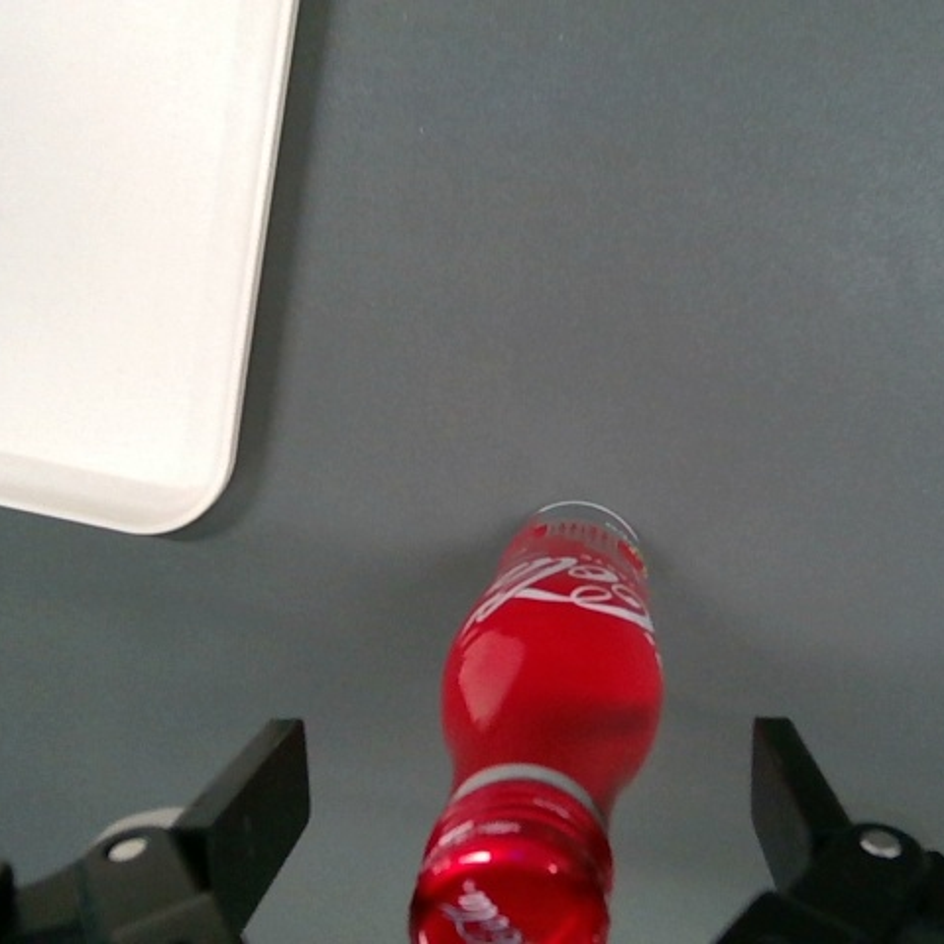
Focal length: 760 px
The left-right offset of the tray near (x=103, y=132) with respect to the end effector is 6.2 in to the left.
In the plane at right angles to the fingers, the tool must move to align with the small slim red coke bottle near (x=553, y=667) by 0.3 in to the right and 0.5 in up.
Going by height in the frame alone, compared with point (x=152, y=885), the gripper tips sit higher.
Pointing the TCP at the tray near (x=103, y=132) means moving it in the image up.
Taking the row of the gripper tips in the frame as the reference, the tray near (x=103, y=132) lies above it.
